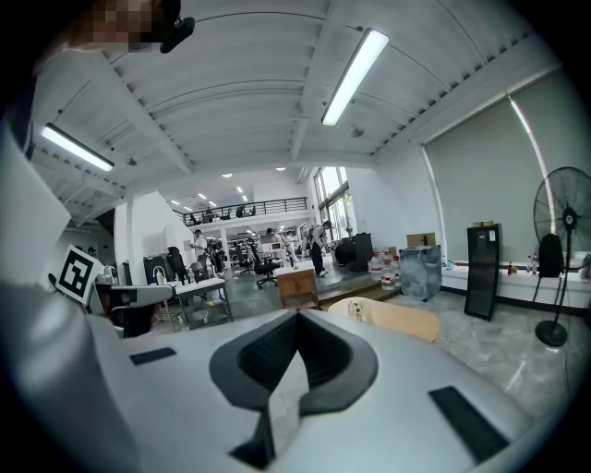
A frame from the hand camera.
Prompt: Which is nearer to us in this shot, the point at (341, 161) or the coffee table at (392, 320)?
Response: coffee table at (392, 320)

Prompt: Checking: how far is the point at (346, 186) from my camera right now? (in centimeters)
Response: 479.3

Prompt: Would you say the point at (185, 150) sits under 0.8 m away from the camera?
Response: No.

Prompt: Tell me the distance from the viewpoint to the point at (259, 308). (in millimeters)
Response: 2363

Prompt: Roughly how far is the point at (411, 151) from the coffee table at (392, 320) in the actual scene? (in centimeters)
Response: 286.8

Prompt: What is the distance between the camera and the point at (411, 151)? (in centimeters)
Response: 191.9

